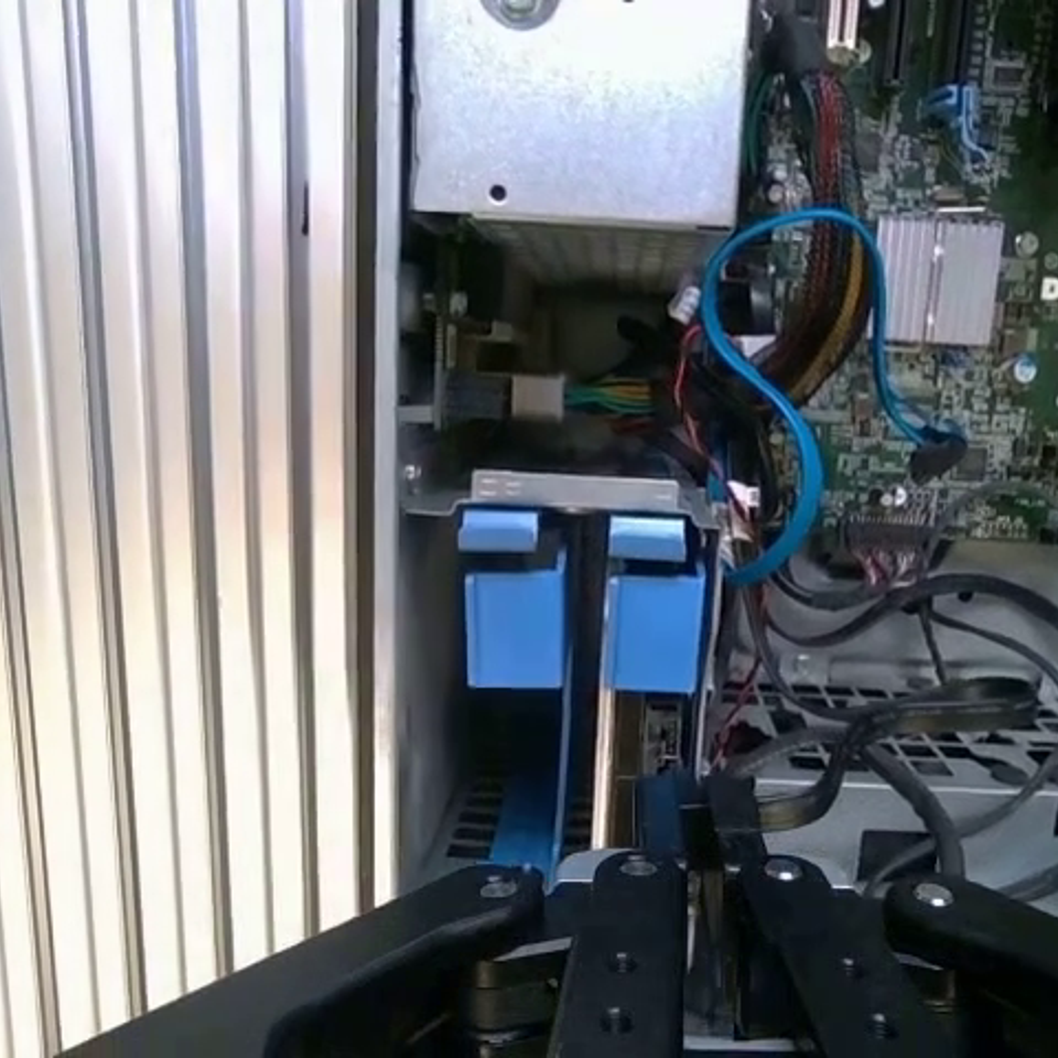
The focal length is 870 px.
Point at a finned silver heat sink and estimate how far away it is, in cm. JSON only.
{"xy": [937, 274], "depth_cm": 30.0}
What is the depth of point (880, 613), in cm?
33.7
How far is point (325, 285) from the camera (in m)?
0.331
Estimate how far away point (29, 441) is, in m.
0.340
